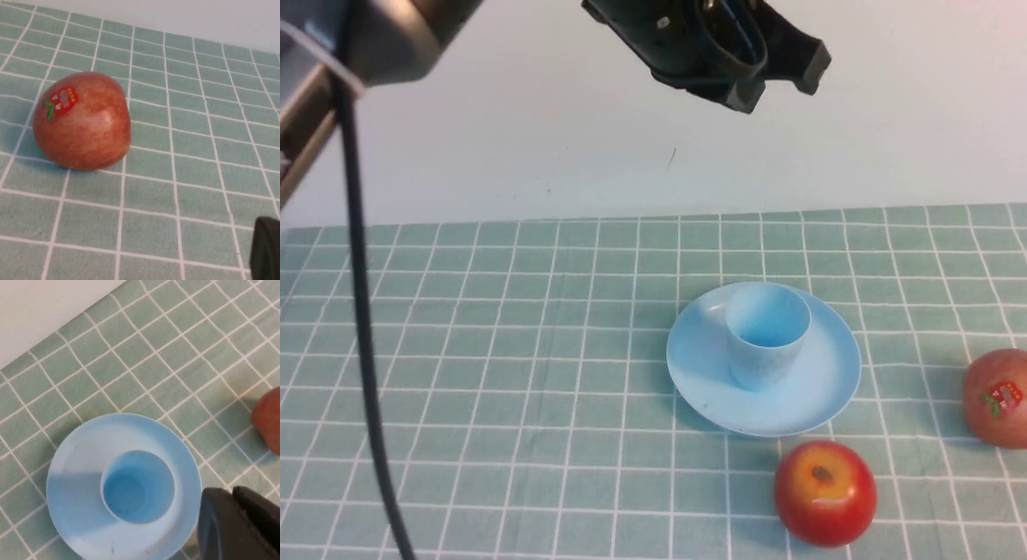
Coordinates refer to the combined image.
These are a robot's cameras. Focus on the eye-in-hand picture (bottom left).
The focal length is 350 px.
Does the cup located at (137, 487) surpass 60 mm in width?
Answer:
Yes
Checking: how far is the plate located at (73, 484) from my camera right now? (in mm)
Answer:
About 475 mm from the camera.
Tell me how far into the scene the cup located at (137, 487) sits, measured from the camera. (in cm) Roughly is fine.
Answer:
Maybe 47 cm.
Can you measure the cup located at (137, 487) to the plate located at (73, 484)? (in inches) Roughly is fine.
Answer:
I'd say 3 in.
